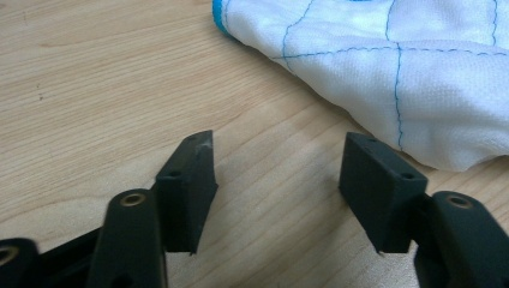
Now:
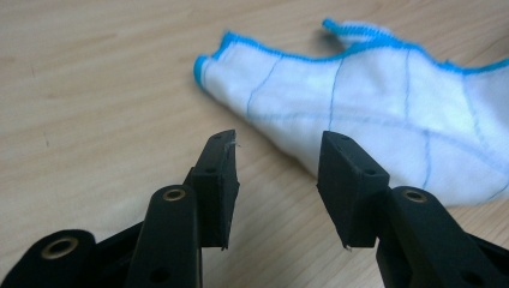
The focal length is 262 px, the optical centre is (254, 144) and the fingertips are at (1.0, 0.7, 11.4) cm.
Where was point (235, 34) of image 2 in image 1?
out of view
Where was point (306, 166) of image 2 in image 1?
[361, 120]
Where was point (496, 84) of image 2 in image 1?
out of view
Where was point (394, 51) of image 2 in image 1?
out of view
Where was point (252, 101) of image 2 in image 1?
[289, 37]
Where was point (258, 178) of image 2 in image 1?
[296, 135]
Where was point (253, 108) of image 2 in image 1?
[291, 45]
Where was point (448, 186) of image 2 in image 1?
out of view
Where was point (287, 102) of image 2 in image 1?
[336, 36]
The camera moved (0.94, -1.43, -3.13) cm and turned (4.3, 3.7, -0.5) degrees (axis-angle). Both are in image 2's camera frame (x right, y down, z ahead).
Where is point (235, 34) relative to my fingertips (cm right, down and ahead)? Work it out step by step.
Match in image 1: out of view, so can't triangulate
Depth ~ 20.8 cm
Right of the camera = (x - centre x) * depth / focal length = (235 - 254) * 20.8 / 262 = -1.5 cm
Down from the camera = (y - centre y) * depth / focal length = (34 - 144) * 20.8 / 262 = -8.7 cm
Offset = (right, down, depth) - fingertips = (-1.5, -8.7, 20.8) - (1.0, 0.7, 11.4) = (-2.5, -9.4, 9.4) cm
Would the fingertips close on that exact spot? no
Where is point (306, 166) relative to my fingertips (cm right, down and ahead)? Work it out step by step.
Match in image 1: (361, 120)
Lens distortion: small
With the camera's turn undone = (361, 120) rotated by (-4.3, -3.7, 0.5) degrees = (341, 141)
Parallax in x = 341 - 306 = 35 px
Pixels from centre = 341 - 254 = 87 px
Depth = (focal length * move right - pixels from centre * move ahead) / parallax = (262 * 0.94 - 87 * (-3.13)) / 35 = (246.28 - (-272.31)) / 35 = 518.59 / 35 = 14.8 cm
Right of the camera = (x - centre x) * depth / focal length = (306 - 254) * 14.8 / 262 = 2.9 cm
Down from the camera = (y - centre y) * depth / focal length = (166 - 144) * 14.8 / 262 = 1.2 cm
Offset = (right, down, depth) - fingertips = (2.9, 1.2, 14.8) - (1.0, 0.7, 11.4) = (1.9, 0.5, 3.4) cm
Would the fingertips close on that exact spot? no
